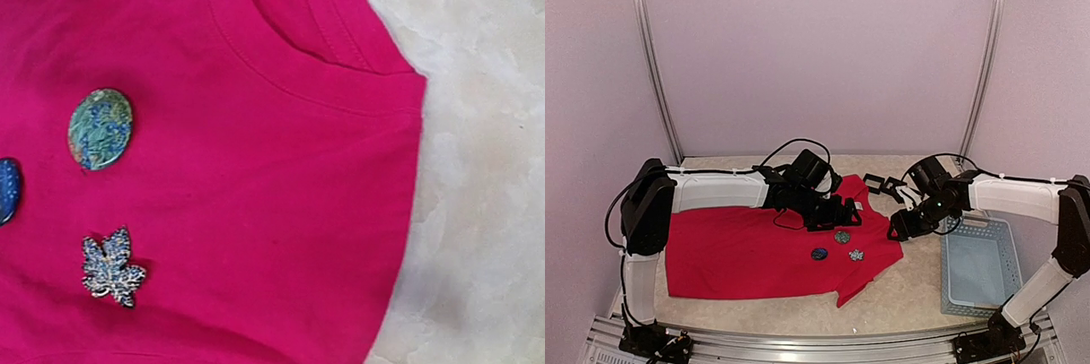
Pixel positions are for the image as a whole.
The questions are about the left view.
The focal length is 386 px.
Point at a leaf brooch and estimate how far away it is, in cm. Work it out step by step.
Position in the image: (113, 269)
Edge pixels: (114, 231), (114, 299)
Size in pixels = 299 − 231 = 68 px
Actual size ≈ 3.4 cm
Depth = focal length × actual size ÷ size in pixels = 386 × 3.4 ÷ 68 = 19.3 cm
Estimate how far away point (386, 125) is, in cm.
15.4
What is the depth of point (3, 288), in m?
0.206
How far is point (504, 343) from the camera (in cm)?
14.6
